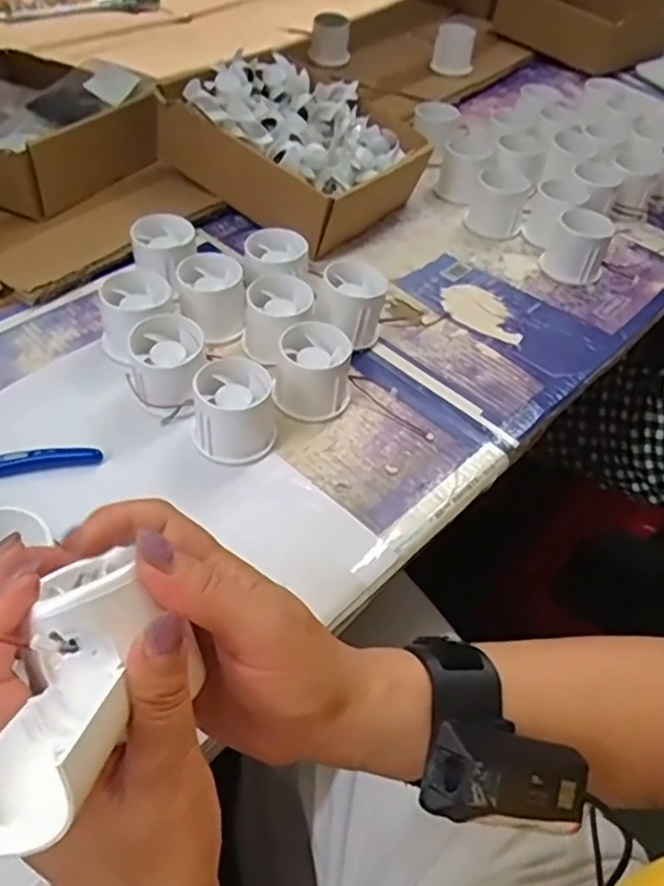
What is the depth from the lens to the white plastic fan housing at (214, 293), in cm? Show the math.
Edge pixels: (210, 252), (210, 344)
Real span across the view ~ 7.3 cm
Span in the image = 344 - 252 = 92 px
Focal length ~ 670 px
Distance = focal length * real span / span in the image = 670 * 7.3 / 92 = 53.2 cm
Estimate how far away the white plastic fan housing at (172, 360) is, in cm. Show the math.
Edge pixels: (167, 313), (167, 408)
Real span across the view ~ 6.8 cm
Span in the image = 408 - 313 = 95 px
Distance = focal length * real span / span in the image = 670 * 6.8 / 95 = 48.0 cm
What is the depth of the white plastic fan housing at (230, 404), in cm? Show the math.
Edge pixels: (234, 356), (234, 465)
Real span across the view ~ 7.5 cm
Span in the image = 465 - 356 = 109 px
Distance = focal length * real span / span in the image = 670 * 7.5 / 109 = 46.1 cm
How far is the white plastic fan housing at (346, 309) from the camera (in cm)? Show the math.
Edge pixels: (372, 266), (354, 350)
Real span across the view ~ 7.0 cm
Span in the image = sqrt((372 - 354)**2 + (350 - 266)**2) = 86 px
Distance = focal length * real span / span in the image = 670 * 7.0 / 86 = 54.5 cm
